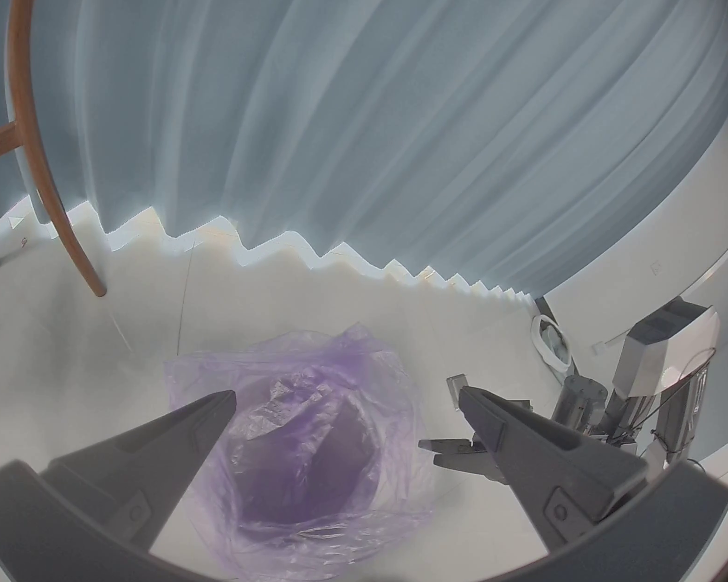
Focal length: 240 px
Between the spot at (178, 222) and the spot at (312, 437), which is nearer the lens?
The spot at (312, 437)
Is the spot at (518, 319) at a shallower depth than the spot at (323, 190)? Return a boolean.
False
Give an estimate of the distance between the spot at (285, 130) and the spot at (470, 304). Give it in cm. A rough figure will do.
106 cm
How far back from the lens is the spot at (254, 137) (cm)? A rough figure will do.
36 cm
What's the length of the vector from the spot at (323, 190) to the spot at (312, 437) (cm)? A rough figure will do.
51 cm
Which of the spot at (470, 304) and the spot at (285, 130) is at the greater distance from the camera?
The spot at (470, 304)
